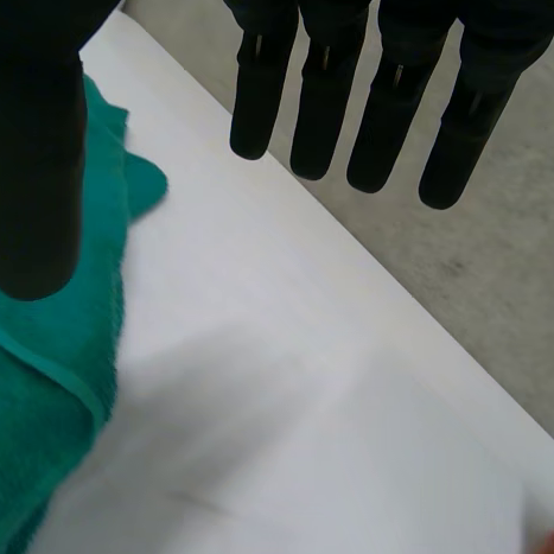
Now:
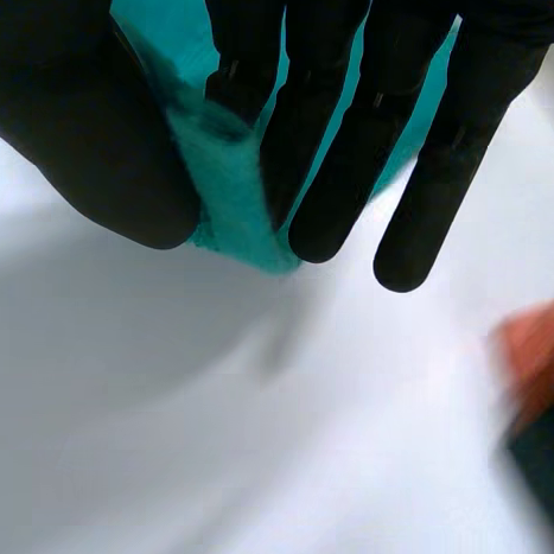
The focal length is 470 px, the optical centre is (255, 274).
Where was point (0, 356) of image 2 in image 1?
out of view
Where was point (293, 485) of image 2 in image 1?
out of view
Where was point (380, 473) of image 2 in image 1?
out of view
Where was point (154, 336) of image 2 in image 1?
out of view
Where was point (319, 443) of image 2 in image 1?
out of view
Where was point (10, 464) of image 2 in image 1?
out of view
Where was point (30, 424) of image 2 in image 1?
out of view
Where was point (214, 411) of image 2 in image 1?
out of view
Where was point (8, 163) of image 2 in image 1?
out of view
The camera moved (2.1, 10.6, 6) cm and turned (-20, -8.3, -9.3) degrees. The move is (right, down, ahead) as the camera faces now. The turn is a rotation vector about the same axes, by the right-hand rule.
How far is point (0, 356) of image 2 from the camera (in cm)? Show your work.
In image 1: out of view, so can't triangulate
Estimated depth ≈ 15.4 cm
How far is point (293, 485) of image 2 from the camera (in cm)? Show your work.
In image 1: out of view, so can't triangulate
Estimated depth ≈ 18.8 cm
